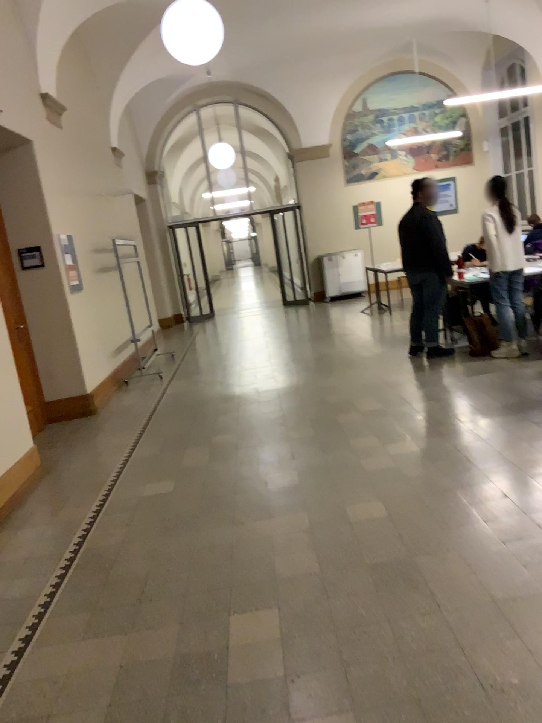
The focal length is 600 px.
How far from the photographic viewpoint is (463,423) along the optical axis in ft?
13.8

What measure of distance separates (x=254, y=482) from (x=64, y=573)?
4.00 feet

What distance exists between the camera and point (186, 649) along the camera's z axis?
2.23 meters

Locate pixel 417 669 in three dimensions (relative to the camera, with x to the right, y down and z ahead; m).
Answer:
(0.48, 1.03, 1.96)

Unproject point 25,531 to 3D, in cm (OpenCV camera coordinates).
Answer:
(-141, 102, 347)

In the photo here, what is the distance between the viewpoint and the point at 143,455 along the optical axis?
4520mm

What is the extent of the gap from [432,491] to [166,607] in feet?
4.95

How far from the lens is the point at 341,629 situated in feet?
7.25

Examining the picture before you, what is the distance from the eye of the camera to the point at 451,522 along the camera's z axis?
9.37ft

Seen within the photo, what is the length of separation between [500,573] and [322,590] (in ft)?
2.34

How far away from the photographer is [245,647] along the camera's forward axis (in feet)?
7.20

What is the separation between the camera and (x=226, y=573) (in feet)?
8.92

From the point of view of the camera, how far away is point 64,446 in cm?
493

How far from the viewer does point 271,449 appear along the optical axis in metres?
4.26

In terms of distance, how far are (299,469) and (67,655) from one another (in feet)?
6.04

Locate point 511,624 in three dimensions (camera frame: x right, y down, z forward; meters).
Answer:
(0.84, 0.95, 2.10)

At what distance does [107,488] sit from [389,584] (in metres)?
2.16
